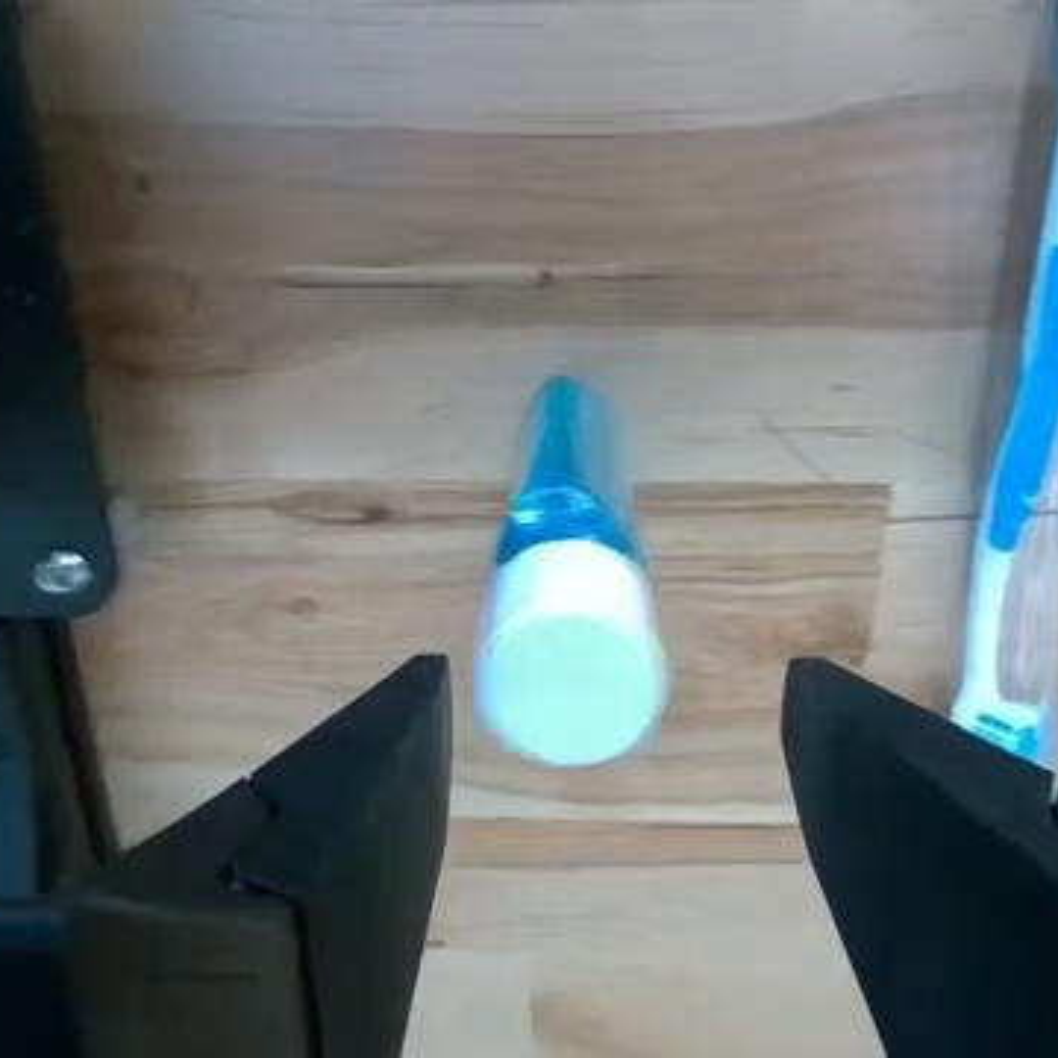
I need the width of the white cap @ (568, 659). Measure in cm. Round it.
2
